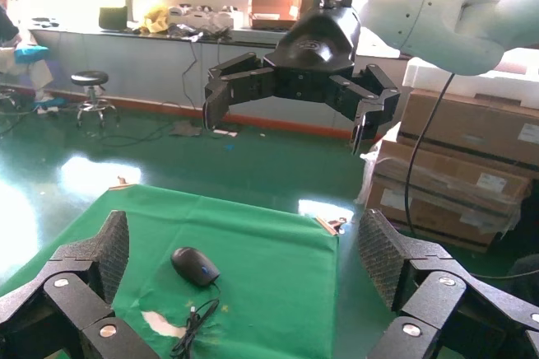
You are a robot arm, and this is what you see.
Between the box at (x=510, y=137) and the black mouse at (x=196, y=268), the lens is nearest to the black mouse.
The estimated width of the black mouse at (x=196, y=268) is 6 cm.
